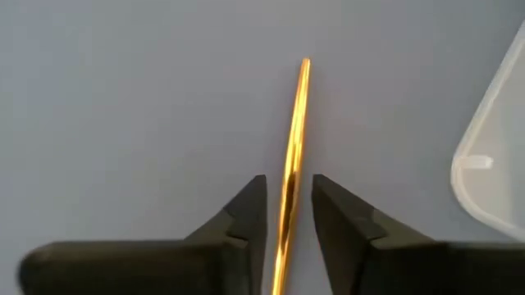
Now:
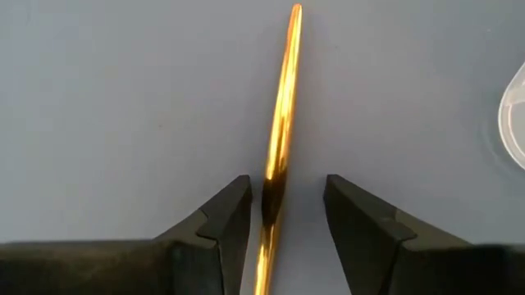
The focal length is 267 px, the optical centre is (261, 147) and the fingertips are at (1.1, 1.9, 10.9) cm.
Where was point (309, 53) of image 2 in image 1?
[316, 95]
